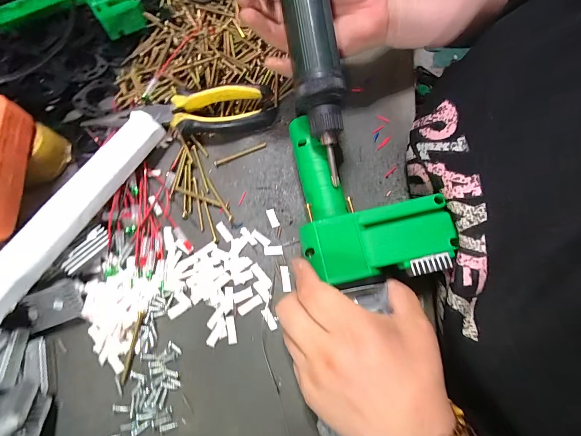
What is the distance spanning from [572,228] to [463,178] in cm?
6.8

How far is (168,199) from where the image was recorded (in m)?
0.295

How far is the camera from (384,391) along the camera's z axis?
0.168 metres

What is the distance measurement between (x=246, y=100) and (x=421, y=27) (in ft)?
0.608

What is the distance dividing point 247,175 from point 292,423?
0.220 m

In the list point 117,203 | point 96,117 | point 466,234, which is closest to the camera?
point 466,234

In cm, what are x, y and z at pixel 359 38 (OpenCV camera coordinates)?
(6.2, -16.0, 25.8)

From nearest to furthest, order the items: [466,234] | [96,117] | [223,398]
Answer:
1. [466,234]
2. [223,398]
3. [96,117]

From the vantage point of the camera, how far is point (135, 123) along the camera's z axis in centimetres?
29.5

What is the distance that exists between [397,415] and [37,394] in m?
0.267

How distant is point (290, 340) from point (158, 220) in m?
0.176

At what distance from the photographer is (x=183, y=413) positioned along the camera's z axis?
0.238 metres

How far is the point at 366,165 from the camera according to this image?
293 mm

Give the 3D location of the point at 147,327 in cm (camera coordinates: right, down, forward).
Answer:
(-12.4, 9.5, 25.9)

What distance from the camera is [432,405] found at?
0.167m

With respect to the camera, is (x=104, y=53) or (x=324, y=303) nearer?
(x=324, y=303)

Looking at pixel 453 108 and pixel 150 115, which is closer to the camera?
pixel 453 108

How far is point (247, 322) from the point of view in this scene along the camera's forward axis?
25.3 cm

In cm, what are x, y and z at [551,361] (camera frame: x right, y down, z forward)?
(14.8, 8.1, 16.5)

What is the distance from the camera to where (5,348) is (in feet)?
0.786

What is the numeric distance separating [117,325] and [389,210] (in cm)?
24.6

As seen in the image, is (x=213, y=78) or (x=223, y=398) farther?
(x=213, y=78)

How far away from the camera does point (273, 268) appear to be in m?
0.268
